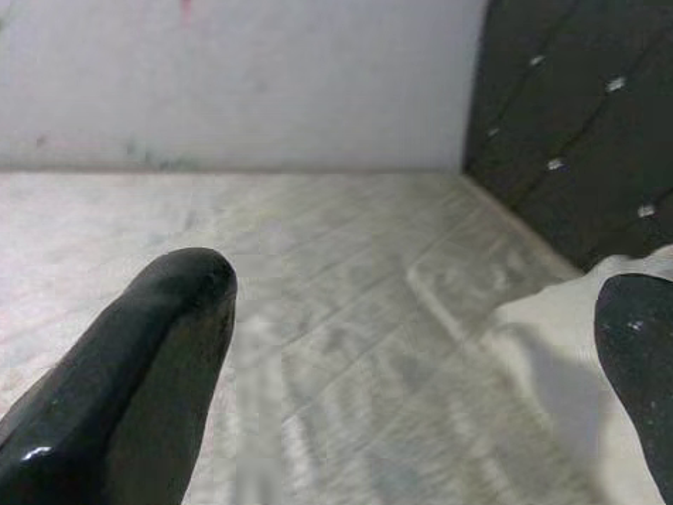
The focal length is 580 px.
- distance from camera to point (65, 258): 99.5 cm
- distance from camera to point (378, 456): 63.8 cm
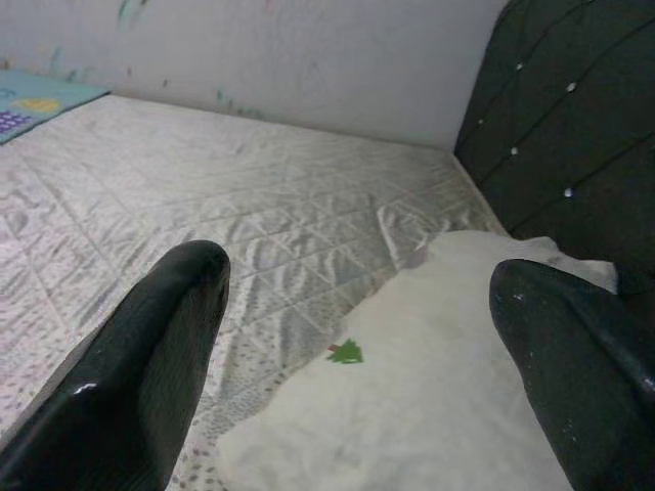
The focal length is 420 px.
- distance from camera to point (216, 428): 48.4 cm
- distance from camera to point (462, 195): 117.1 cm
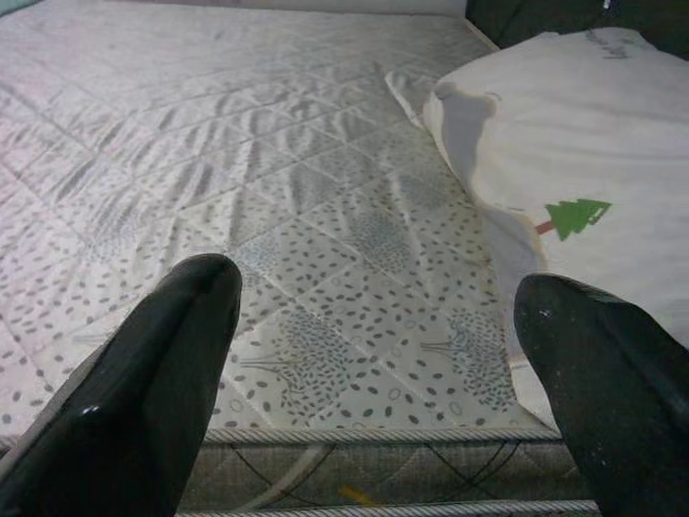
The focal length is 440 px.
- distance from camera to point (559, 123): 42.1 cm
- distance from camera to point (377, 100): 81.1 cm
